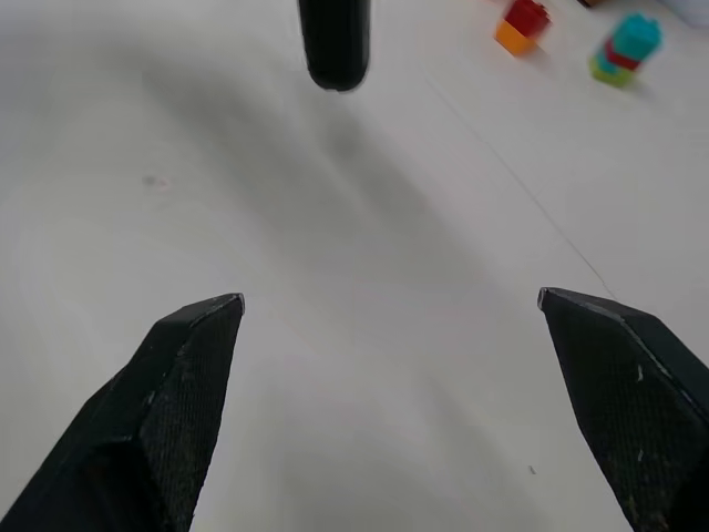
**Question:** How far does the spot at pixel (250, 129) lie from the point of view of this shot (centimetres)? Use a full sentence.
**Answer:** The z-distance from the camera to the spot at pixel (250, 129) is 28.0 centimeters.

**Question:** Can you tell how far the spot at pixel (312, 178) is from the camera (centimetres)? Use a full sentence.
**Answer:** Judging by eye, the spot at pixel (312, 178) is 27.3 centimeters from the camera.

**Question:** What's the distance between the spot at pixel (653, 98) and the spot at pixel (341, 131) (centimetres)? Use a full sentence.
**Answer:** distance from the spot at pixel (653, 98) to the spot at pixel (341, 131) is roughly 34.0 centimeters

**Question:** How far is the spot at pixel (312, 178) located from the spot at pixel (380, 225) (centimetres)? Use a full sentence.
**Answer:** The real-world distance between the spot at pixel (312, 178) and the spot at pixel (380, 225) is approximately 5.1 centimeters.

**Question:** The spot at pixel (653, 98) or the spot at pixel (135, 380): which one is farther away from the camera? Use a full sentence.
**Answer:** As for the spot at pixel (653, 98) and the spot at pixel (135, 380), the farther away is the spot at pixel (653, 98).

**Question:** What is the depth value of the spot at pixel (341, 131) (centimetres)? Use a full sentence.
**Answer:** The camera is separated from the spot at pixel (341, 131) by 29.9 centimeters.

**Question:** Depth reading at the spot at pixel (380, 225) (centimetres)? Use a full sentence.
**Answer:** The range from the camera to the spot at pixel (380, 225) is 26.8 centimeters.

